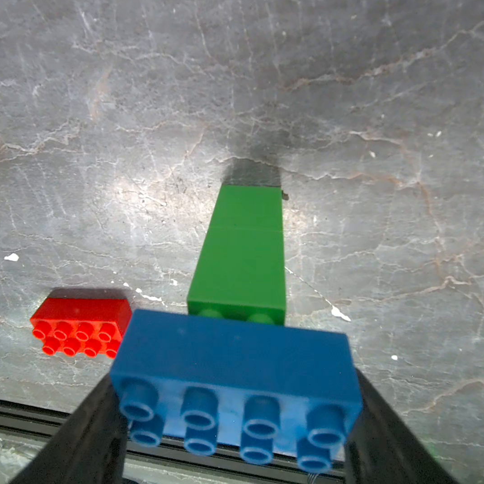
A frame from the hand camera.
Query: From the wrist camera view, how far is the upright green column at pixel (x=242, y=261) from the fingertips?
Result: 3.7 cm
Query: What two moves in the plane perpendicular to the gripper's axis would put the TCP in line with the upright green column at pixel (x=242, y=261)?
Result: 0.2 cm right, then 2.4 cm up
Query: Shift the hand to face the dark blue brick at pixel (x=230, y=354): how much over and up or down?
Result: 0.1 cm left, then 1.9 cm up
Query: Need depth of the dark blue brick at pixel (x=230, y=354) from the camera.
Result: 8.2 cm
